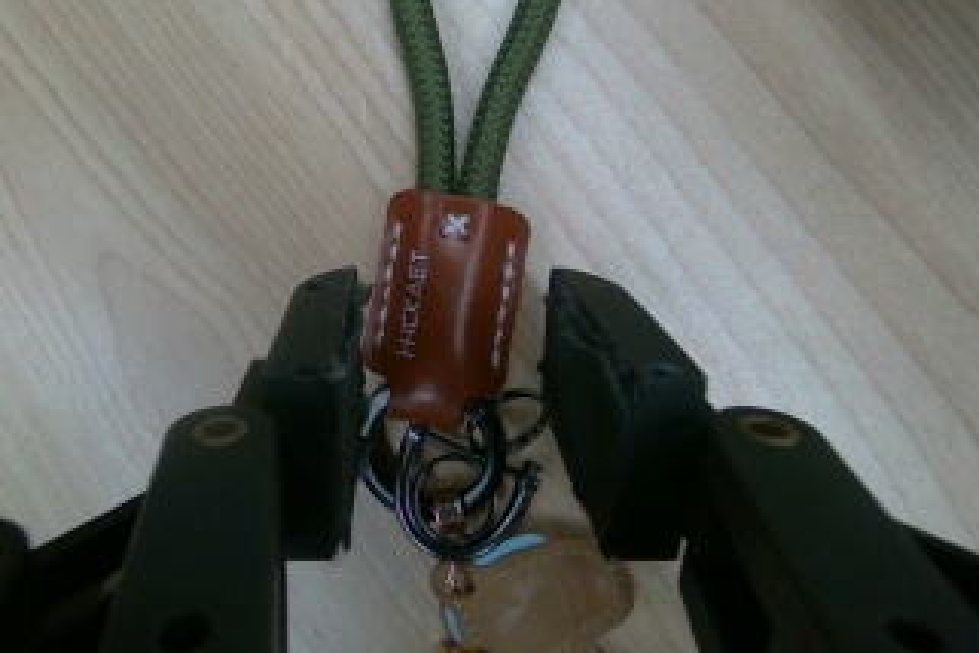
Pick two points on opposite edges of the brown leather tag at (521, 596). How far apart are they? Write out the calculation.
Physical size ≈ 3.4 cm
Opposite edges: (440, 596), (632, 596)
Size in the image = 632 − 440 = 192 px
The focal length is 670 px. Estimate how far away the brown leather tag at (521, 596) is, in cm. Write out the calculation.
Distance = focal length × physical size / size in the image = 670 × 3.4 / 192 = 11.9 cm
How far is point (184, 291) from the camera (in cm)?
12.7
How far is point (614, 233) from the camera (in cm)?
12.0
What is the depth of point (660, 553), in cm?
7.7
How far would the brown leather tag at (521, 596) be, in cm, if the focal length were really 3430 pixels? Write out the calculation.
Distance = focal length × physical size / size in the image = 3430 × 3.4 / 192 = 60.7 cm
